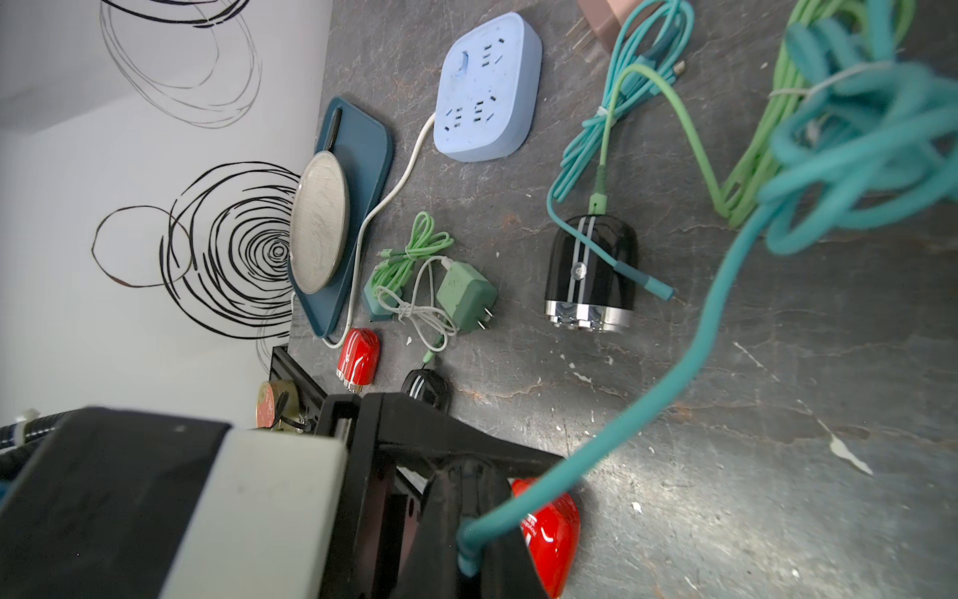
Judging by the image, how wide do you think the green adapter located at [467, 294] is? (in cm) ~5.4 cm
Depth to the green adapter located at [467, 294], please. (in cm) ~28.4 cm
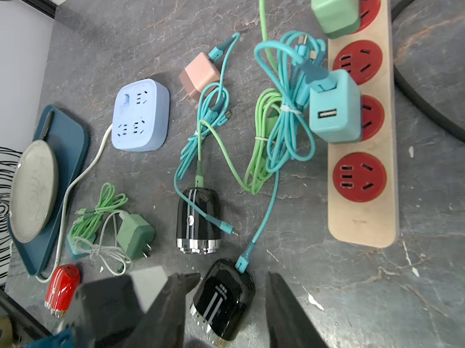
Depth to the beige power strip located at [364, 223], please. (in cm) ~17.2 cm
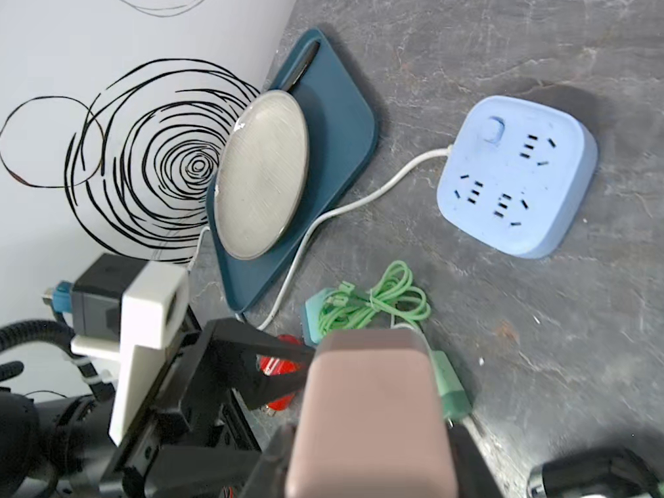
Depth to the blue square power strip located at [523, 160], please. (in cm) ~30.5 cm
